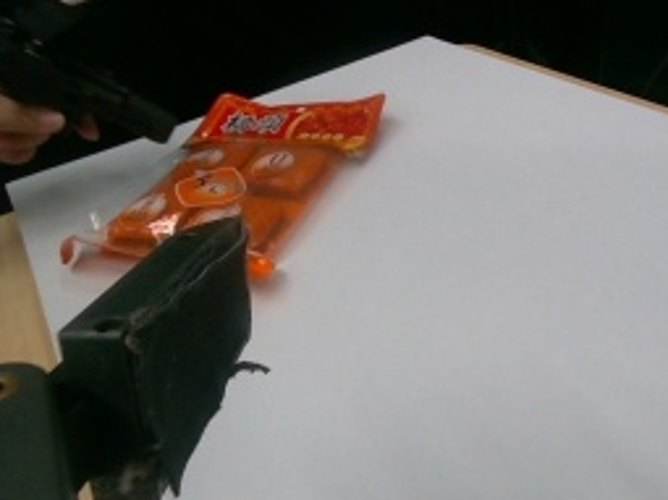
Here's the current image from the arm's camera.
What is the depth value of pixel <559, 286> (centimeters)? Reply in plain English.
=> The camera's distance to pixel <559, 286> comes out to 33.0 cm.
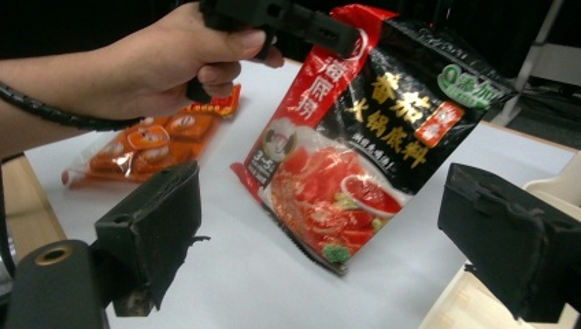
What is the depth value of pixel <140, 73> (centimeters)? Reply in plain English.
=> The camera's distance to pixel <140, 73> comes out to 22.5 cm.
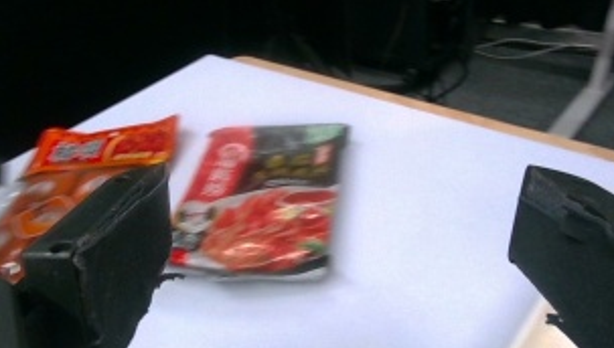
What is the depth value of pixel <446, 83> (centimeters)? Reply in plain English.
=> The camera's distance to pixel <446, 83> comes out to 179.5 cm.
